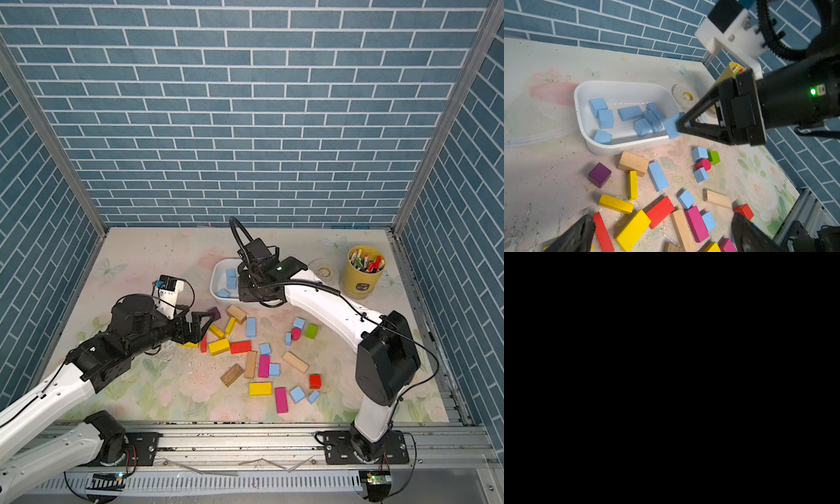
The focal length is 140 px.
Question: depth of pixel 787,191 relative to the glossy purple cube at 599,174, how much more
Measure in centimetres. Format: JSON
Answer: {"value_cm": 30.3}

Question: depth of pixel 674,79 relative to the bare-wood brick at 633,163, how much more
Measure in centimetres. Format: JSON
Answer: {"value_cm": 30.5}

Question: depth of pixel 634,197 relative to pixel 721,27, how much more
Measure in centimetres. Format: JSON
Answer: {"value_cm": 11.7}

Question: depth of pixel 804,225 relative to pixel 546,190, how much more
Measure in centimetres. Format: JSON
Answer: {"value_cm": 25.2}

